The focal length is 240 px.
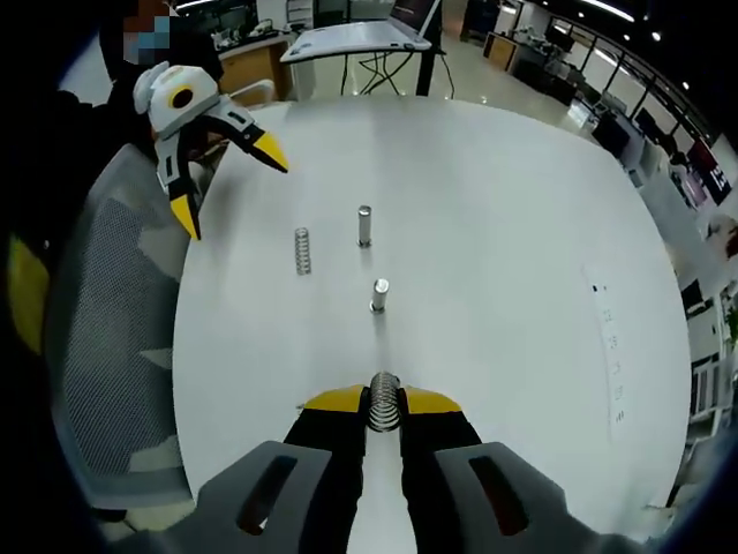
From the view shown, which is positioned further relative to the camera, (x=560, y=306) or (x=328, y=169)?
(x=328, y=169)

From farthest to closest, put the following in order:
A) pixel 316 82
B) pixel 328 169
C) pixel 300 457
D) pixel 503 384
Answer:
pixel 316 82 → pixel 328 169 → pixel 503 384 → pixel 300 457

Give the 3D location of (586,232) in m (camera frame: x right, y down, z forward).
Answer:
(0.367, -0.087, 0.309)

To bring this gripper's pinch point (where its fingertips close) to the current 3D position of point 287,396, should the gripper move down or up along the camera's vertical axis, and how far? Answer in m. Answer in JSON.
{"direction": "down", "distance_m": 0.047}

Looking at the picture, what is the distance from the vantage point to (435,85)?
74.08 inches

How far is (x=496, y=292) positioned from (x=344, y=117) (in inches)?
15.53

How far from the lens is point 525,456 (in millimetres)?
182

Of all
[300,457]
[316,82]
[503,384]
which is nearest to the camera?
[300,457]

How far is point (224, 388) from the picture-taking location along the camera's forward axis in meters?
0.200

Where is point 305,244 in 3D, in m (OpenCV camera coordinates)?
(-0.080, -0.041, 0.258)

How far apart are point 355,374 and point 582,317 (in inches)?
12.08

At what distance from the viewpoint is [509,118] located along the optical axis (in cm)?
43.5

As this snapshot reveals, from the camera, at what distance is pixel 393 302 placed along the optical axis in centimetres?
24.5

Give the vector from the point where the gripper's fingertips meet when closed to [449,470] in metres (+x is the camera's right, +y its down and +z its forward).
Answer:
(0.014, -0.014, -0.079)

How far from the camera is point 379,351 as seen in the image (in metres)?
0.226

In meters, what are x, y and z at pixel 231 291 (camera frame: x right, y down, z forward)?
(-0.166, 0.011, 0.240)

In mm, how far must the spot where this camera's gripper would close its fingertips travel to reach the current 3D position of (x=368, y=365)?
97

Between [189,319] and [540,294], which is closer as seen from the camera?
[189,319]

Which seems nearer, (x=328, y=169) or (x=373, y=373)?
(x=373, y=373)

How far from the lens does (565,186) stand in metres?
0.351

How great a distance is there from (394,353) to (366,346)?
0.028m

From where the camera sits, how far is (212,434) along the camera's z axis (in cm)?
17.7

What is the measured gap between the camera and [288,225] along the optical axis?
27.6 centimetres

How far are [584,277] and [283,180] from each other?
1.528 ft

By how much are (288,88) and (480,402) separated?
2.481 metres

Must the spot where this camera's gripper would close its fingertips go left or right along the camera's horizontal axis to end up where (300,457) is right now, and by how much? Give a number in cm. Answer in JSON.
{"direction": "left", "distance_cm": 2.5}

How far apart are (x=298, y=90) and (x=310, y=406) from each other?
8.018 feet
